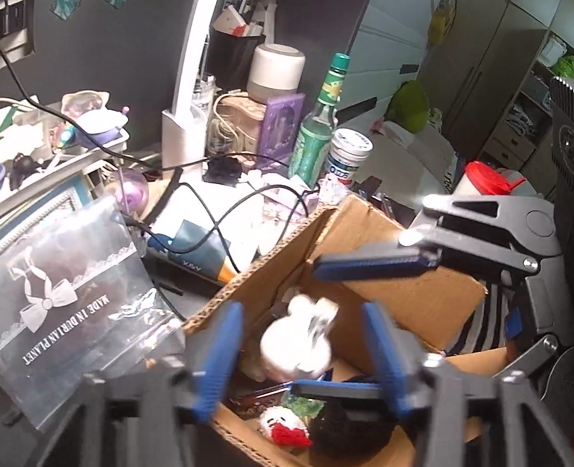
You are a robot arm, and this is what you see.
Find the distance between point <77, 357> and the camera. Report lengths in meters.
0.212

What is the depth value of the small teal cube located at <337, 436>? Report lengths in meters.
Not in view.

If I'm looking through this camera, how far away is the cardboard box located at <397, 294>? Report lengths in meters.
0.224

